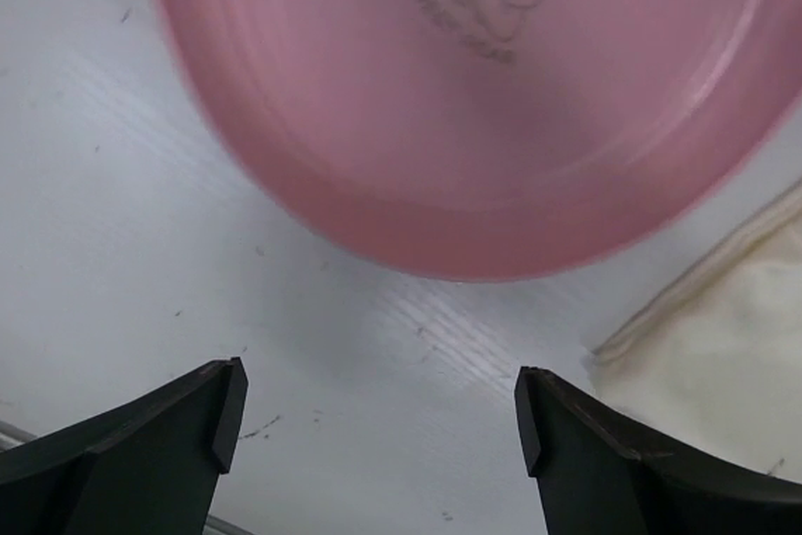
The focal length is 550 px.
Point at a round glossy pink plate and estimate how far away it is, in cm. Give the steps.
Pixel: (472, 127)
Endpoints: (215, 126), (771, 126)
Size in pixels = 771 − 215 = 556 px
True size ≈ 17.9 cm
Distance = focal length × true size ÷ size in pixels = 550 × 17.9 ÷ 556 = 17.7 cm
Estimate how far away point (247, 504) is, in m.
0.307
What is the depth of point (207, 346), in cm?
24.6
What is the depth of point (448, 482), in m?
0.300
